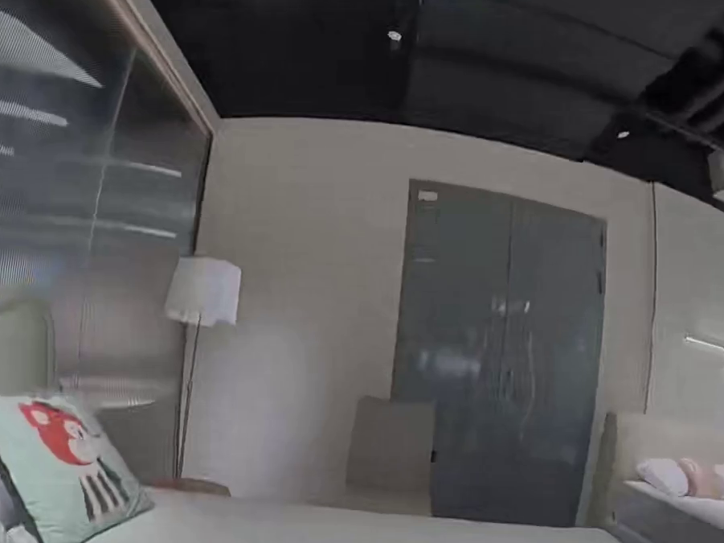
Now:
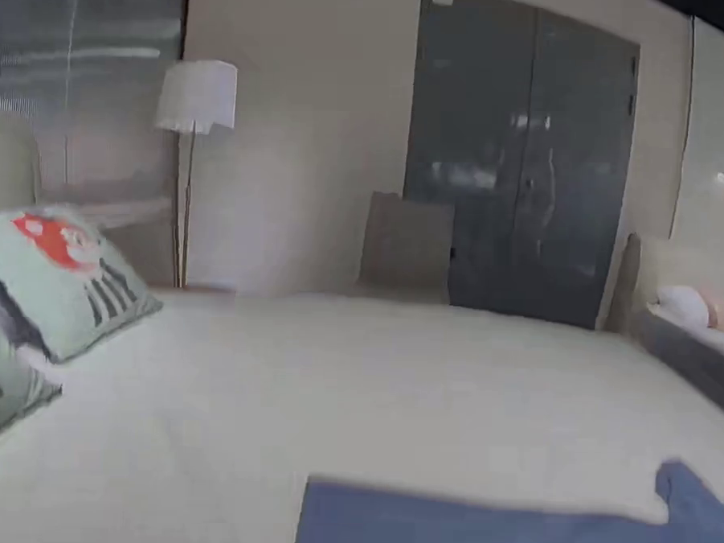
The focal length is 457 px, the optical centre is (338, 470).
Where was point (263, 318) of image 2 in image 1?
[245, 527]
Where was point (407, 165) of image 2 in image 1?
[395, 363]
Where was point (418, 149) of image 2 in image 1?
[405, 347]
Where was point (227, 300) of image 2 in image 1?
[214, 503]
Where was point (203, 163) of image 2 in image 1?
[207, 354]
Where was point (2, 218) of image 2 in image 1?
[13, 402]
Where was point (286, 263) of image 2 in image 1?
[280, 457]
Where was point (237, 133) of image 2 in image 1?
[239, 328]
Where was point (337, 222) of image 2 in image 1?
[328, 419]
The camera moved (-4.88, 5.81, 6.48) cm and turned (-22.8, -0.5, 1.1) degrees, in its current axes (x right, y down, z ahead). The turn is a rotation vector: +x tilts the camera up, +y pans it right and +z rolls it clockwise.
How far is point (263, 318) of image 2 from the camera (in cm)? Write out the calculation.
Same point in image 1: (245, 527)
Lens distortion: too large to triangulate
Depth ≈ 105.1 cm
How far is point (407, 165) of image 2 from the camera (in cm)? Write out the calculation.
Same point in image 1: (395, 363)
Lens distortion: too large to triangulate
Depth ≈ 231.3 cm
